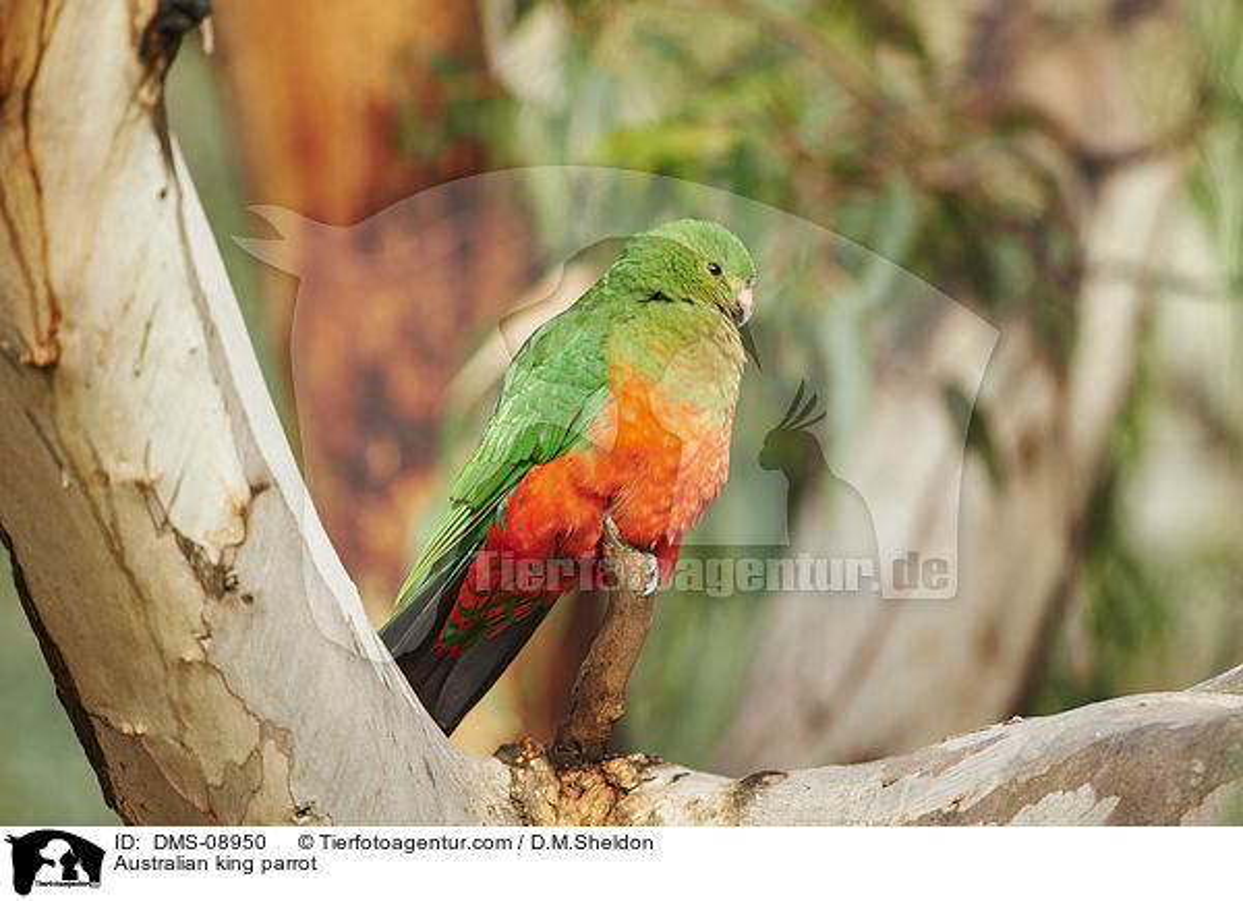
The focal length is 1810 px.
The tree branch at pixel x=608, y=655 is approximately 2.8 centimeters in width.
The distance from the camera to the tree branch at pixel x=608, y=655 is 103.9 centimeters.
